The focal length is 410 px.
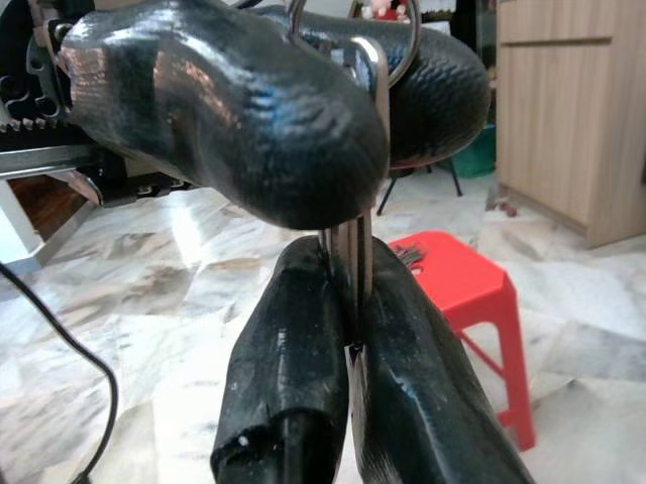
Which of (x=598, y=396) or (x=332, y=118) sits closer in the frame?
(x=332, y=118)

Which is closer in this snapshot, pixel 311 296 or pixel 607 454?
pixel 311 296

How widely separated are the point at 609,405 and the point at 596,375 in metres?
0.080

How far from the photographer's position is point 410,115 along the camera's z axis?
2.61 inches

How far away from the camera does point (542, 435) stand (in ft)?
2.854

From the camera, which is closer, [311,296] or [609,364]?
[311,296]

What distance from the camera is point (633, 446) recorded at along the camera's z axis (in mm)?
821

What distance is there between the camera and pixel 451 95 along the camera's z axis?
6.4cm

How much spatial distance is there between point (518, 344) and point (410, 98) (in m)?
0.776

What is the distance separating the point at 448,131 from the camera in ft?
0.222

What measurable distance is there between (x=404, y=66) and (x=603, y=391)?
3.675 feet

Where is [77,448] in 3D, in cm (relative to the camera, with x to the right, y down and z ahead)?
(-66.2, 56.6, 110.5)

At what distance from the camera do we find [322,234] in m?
0.073

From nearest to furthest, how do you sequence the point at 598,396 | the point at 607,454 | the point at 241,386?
the point at 241,386 < the point at 607,454 < the point at 598,396

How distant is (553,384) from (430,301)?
1084 millimetres

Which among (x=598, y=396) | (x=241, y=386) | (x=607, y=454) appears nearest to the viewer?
(x=241, y=386)

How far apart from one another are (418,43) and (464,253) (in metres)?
0.802

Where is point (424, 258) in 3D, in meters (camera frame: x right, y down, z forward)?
(0.212, 0.039, 0.832)

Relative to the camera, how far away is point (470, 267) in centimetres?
78.0

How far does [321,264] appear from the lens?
0.076 m

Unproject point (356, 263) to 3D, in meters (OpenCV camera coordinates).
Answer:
(0.006, 0.004, 0.070)

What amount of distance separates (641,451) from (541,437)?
17.6 centimetres

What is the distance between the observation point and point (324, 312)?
6.4cm
